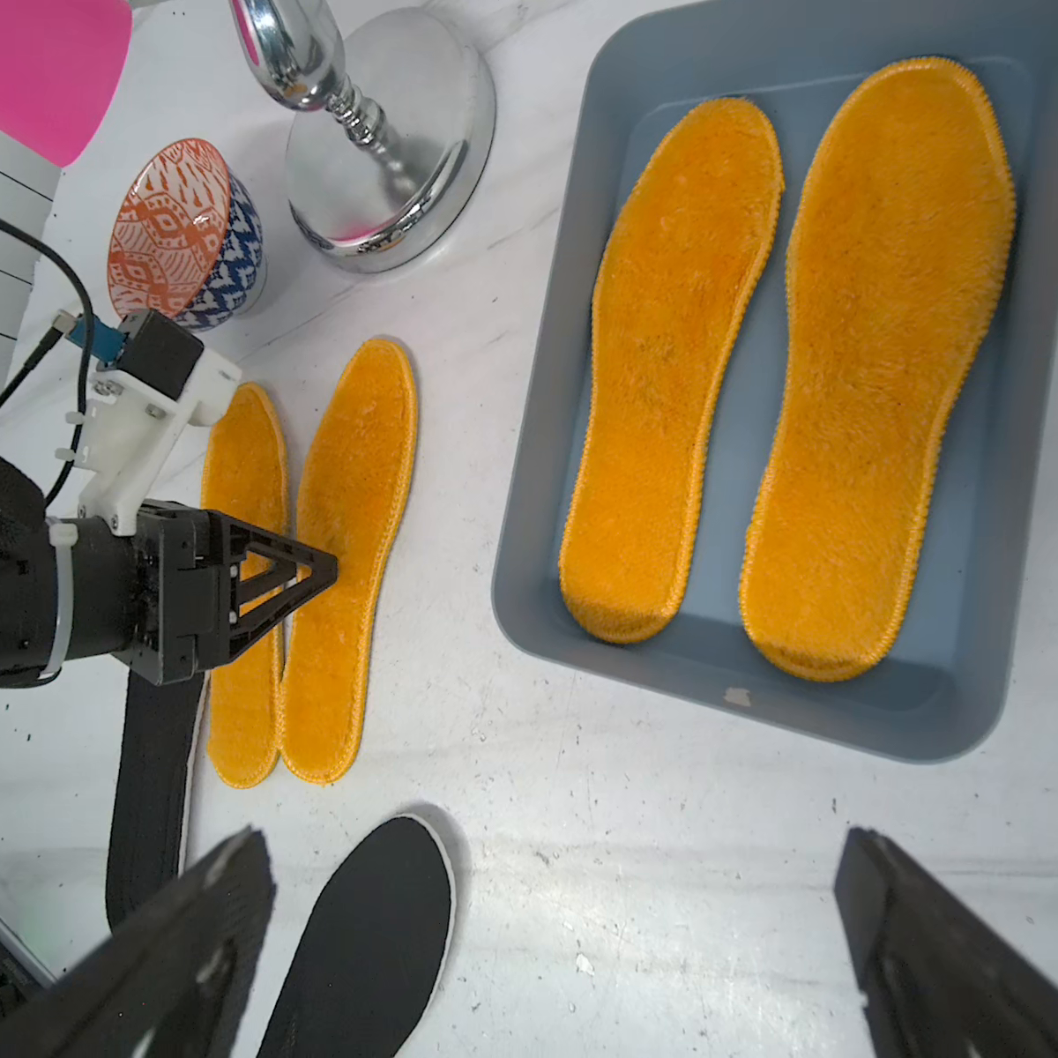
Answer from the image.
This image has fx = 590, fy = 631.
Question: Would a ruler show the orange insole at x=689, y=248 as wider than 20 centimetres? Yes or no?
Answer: no

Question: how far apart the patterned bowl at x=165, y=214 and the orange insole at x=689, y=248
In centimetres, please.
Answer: Close to 36.5 centimetres.

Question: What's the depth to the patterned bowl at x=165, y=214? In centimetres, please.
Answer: It's 40.6 centimetres away.

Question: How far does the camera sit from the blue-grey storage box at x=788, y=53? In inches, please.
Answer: 10.1 inches from the camera.

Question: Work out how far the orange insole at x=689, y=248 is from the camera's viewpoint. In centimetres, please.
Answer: Its depth is about 27.2 centimetres.

